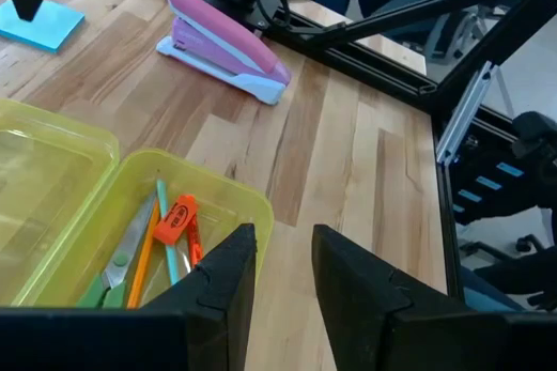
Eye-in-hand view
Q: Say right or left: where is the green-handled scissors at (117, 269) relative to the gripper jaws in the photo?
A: Left.
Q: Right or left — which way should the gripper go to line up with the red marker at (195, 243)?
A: Left.
